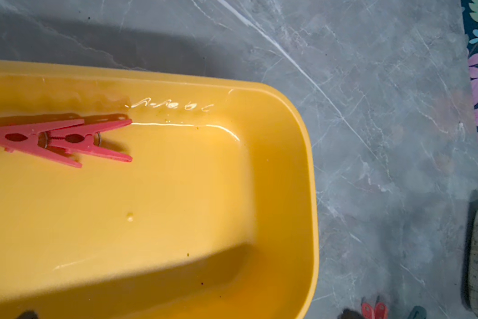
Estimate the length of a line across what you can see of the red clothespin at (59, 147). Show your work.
Physical span ≈ 2.5 cm
Edge pixels: (59, 121), (60, 162)
Span in pixels = √((60 - 59)² + (162 - 121)²) = 41 px
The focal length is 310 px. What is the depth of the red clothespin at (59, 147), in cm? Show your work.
Depth = focal length × physical span / span in pixels = 310 × 2.5 / 41 = 18.9 cm
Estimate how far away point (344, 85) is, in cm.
35.2
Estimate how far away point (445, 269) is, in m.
0.425
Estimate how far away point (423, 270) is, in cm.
39.8
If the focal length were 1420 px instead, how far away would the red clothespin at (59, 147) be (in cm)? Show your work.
Depth = focal length × physical span / span in pixels = 1420 × 2.5 / 41 = 86.6 cm
